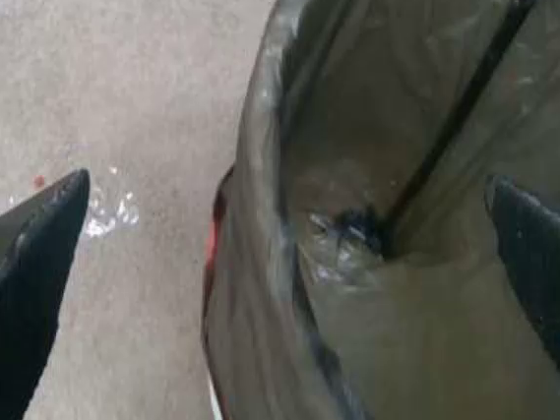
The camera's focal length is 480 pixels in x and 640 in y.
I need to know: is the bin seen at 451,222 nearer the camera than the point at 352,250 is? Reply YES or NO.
YES
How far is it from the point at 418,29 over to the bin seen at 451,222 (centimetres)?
13.6
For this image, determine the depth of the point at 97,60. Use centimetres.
43.0
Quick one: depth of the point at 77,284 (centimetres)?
36.0
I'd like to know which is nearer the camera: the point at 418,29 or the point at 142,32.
point at 418,29
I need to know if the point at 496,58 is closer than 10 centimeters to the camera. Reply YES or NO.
NO
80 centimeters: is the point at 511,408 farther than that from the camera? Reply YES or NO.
NO
